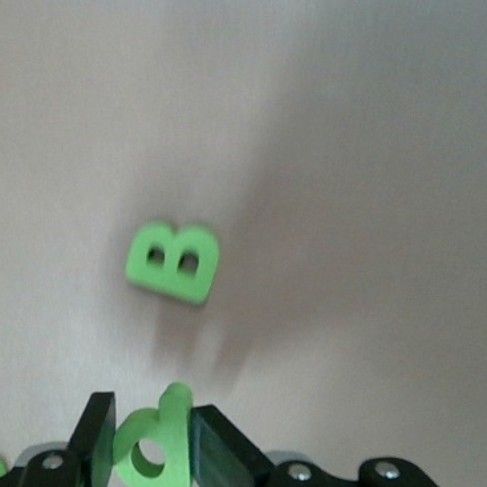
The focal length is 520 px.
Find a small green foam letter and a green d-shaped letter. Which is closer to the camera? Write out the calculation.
Small green foam letter: at (157, 256), depth ≈ 18.9 cm
Green d-shaped letter: at (163, 426), depth ≈ 14.5 cm
Comparison: 14.5 < 18.9
Answer: green d-shaped letter
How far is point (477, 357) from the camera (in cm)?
18.2
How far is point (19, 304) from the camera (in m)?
0.20
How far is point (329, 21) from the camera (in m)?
0.17
